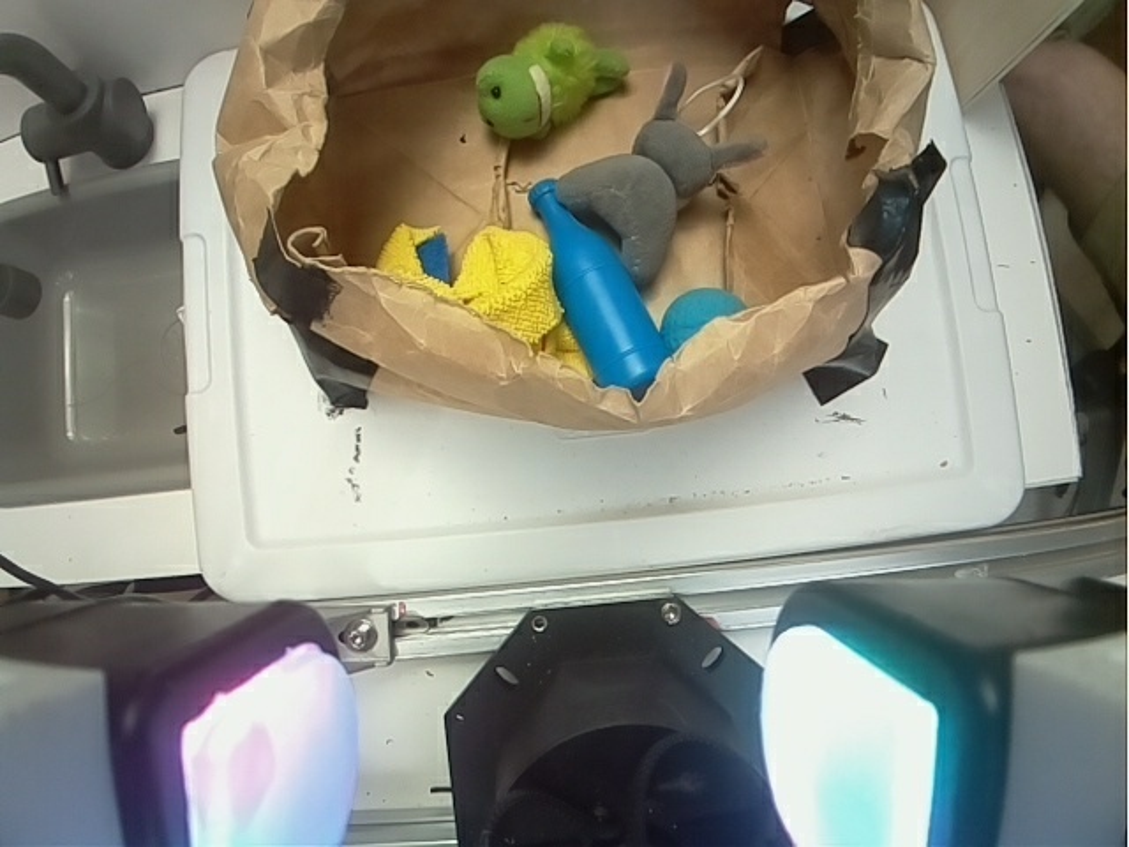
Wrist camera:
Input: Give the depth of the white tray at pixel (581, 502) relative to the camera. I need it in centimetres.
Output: 27.0
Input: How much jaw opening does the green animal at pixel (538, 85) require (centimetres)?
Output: 4.1
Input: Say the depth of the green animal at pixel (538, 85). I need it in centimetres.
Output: 25.2
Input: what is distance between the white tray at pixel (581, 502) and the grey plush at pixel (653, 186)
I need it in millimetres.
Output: 142
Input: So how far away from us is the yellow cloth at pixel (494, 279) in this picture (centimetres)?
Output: 24.3
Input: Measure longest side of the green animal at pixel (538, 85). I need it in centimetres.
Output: 6.2
